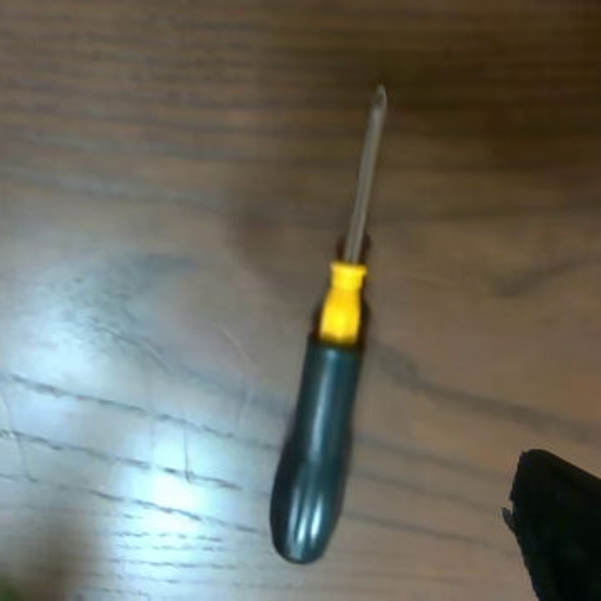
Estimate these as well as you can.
**Gripper needs to go left or right to reach the screwdriver at (321, 436)?**
right

**Teleop check — nudging the hand 100 mm forward, would it still be short of the screwdriver at (321, 436)?**
nope

